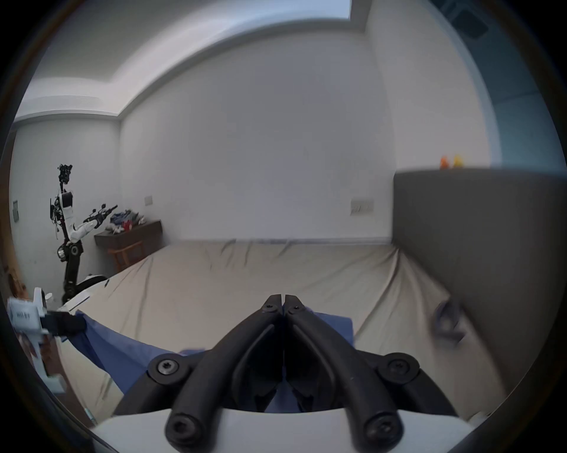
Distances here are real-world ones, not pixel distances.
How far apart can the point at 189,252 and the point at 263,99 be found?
4.412 ft

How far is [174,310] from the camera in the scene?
55.4 cm

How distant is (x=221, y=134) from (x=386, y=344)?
160.4 cm

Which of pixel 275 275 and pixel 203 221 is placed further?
pixel 203 221

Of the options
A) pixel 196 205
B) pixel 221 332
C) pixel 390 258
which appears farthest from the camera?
pixel 196 205

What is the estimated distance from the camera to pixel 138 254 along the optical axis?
125.7 cm

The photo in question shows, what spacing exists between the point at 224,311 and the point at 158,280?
566mm

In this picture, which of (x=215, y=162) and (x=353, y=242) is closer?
(x=353, y=242)

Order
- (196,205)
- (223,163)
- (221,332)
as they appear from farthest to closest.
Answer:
(196,205) > (223,163) > (221,332)

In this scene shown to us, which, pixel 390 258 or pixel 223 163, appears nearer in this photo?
pixel 390 258

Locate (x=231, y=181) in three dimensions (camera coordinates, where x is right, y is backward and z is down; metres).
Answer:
(-0.419, -1.286, -0.370)

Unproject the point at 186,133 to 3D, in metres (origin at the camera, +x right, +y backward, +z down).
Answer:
(-0.911, -1.246, -0.882)

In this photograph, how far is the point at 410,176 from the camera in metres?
0.756

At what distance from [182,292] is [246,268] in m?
0.365

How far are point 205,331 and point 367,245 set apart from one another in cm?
98.9

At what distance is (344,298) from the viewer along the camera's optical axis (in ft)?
1.854

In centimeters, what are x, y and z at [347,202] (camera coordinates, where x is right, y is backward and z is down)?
(46.0, -113.8, -17.7)

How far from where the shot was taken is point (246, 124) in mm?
1128

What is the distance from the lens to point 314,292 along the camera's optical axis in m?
0.636

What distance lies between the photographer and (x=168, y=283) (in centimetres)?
76.5

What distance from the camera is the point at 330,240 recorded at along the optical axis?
1149mm

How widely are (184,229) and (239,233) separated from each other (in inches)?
26.09

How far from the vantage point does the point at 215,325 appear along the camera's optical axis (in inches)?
19.44
